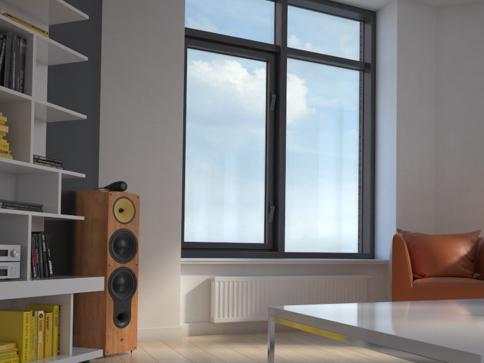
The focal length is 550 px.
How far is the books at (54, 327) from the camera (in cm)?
302.4
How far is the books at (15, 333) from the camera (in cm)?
285.7
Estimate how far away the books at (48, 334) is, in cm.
299.4
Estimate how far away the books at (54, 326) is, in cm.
305.2
